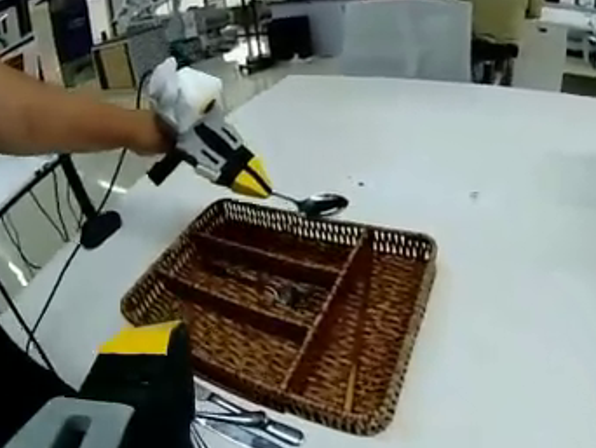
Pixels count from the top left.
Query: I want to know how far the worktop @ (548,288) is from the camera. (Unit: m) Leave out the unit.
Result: 0.408
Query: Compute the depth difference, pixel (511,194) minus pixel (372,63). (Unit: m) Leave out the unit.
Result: -0.595
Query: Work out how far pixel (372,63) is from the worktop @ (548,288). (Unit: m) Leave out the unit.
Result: 0.994
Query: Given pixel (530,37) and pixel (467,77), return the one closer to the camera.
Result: pixel (467,77)
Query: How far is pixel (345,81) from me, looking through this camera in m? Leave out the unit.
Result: 1.140
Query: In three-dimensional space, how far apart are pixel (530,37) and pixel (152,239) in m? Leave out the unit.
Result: 2.785
